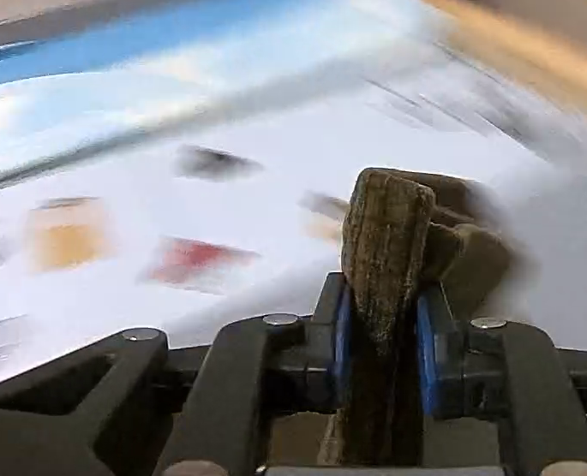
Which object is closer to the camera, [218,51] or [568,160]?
[568,160]

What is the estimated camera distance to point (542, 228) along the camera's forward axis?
1.647ft

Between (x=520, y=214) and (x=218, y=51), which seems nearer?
(x=520, y=214)

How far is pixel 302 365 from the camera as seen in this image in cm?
9.4

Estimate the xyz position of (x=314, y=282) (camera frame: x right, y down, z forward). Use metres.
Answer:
(0.016, 0.035, 0.500)

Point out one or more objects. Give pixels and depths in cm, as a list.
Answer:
- pants (393,243): 11.4 cm

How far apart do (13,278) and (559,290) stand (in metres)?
0.459

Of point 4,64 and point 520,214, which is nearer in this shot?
point 520,214

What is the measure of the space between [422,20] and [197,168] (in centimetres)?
42.5

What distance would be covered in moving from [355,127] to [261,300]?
11.05 inches

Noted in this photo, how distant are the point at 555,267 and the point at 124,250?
0.363m

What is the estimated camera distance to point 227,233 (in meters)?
0.568

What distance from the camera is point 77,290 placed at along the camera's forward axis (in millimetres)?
525

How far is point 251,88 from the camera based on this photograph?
813 mm

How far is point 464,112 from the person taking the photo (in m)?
0.690

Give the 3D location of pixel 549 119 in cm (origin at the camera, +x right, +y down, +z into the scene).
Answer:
(27.4, -12.4, 64.7)

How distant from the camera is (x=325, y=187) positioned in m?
0.610

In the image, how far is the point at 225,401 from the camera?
7.8cm
